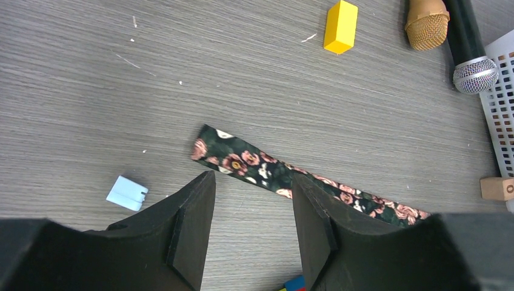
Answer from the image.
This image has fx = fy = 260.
(1) With the fabric at x=223, y=153 as the goal, is the required motion of the white basket at x=497, y=97 to the left or to the right in the image?
Solution: left
(2) Which way in the image, up or down, should the robot move the white basket at x=497, y=97 to put it at the fabric at x=223, y=153?
Solution: down
(3) Does a forward move of 200 millimetres take the gripper's fingertips past the fabric at x=223, y=153? Return a boolean.
Solution: true
